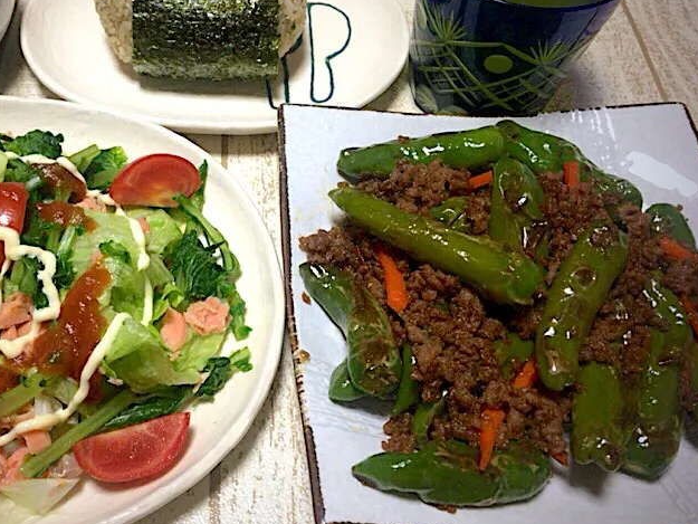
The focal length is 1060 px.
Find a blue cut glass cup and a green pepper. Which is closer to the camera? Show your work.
Blue cut glass cup: at (497, 29), depth: about 39.8 cm
Green pepper: at (445, 248), depth: about 34.1 cm
Depths: 34.1 < 39.8
Closer to the camera: green pepper
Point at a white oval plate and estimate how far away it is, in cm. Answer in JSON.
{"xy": [313, 69], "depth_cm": 46.1}
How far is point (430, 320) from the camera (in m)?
0.340
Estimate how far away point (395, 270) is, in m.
0.356
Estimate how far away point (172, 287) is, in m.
0.369
